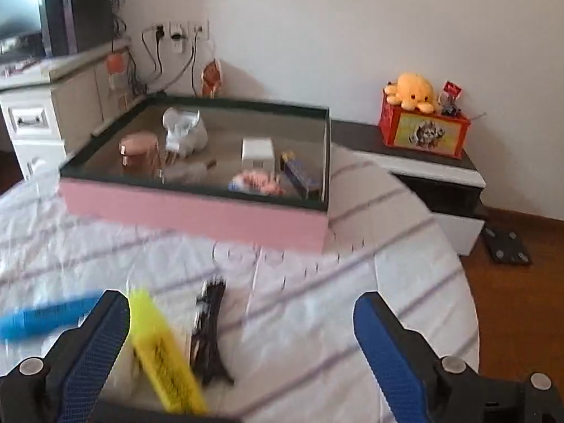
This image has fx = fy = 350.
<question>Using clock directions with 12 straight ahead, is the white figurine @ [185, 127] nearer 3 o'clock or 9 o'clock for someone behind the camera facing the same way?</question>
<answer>9 o'clock.</answer>
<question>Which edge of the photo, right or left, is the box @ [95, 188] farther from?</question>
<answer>Right.</answer>
